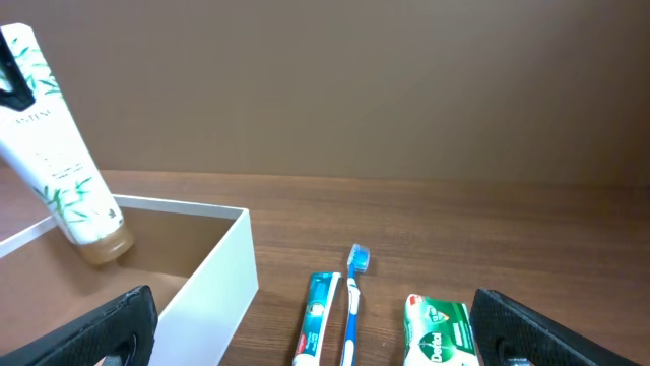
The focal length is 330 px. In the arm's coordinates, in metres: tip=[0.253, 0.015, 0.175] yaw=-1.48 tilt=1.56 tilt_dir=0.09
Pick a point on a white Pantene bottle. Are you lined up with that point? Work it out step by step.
White Pantene bottle: pixel (44, 150)
Spot straight below the gripper: below the picture
Error right in the picture ~ -0.233 m
Error up in the picture ~ 0.185 m
Picture right, in the arm's axes = (cos(yaw), sin(yaw)) = (cos(-1.48), sin(-1.48)) = (0.091, -0.996)
Picture up, in the arm's axes = (-sin(yaw), cos(yaw)) = (0.996, 0.091)
Move = error right * picture right + error up * picture up = -0.233 * (0.091, -0.996) + 0.185 * (0.996, 0.091) = (0.163, 0.249) m
New position = tip + move = (0.253, 0.015) + (0.163, 0.249) = (0.416, 0.264) m
Length of the move = sqrt(0.163**2 + 0.249**2) = 0.298 m
Lined up (within 0.02 m)? 0.298 >= 0.02, so no
